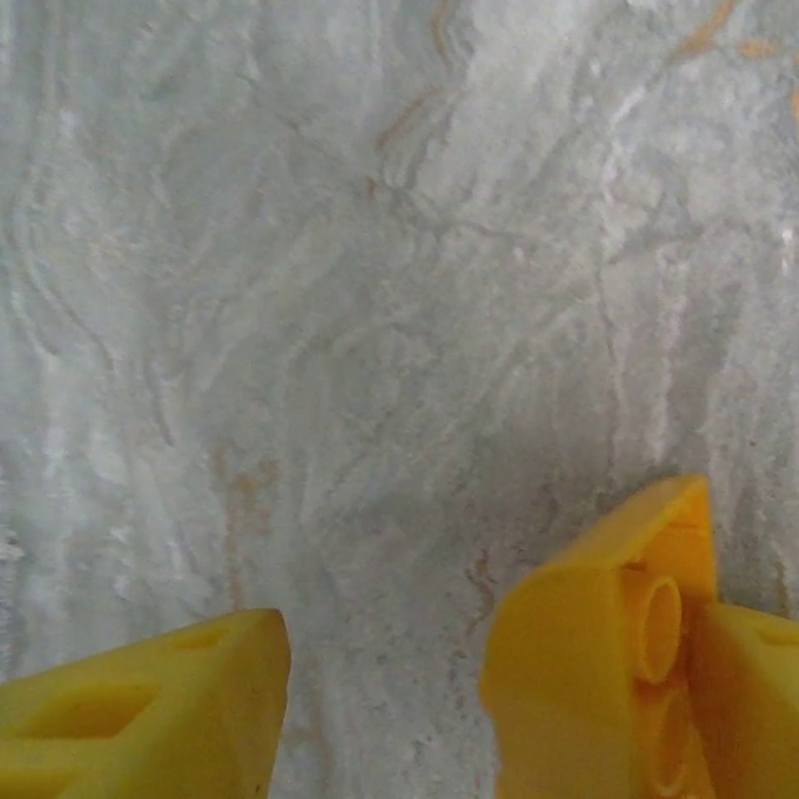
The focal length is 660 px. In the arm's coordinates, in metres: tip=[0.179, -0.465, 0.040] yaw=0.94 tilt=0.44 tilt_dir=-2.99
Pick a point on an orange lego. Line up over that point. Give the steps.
Orange lego: pixel (628, 685)
Going straight down, the gripper lands at: (520, 591)
Gap right in the image ≈ 0.022 m
Gap up in the image ≈ 0.006 m, ignoring height (the point only appears below the landing spot because of the viewpoint)
Image right, in the arm's axes = (cos(yaw), sin(yaw)) = (cos(0.94), sin(0.94)) = (0.590, 0.808)
Image up, in the arm's axes = (-sin(yaw), cos(yaw)) = (-0.808, 0.590)
Move = gap right · image right + gap up · image up = 0.022 · (0.590, 0.808) + 0.006 · (-0.808, 0.590) = (0.008, 0.021) m
Goal = tip + move = (0.179, -0.465) + (0.008, 0.021) = (0.187, -0.444) m
Length of the move = √(0.008² + 0.021²) = 0.022 m
Lined up to begin with (within 0.02 m)? 0.022 ≥ 0.02, so no
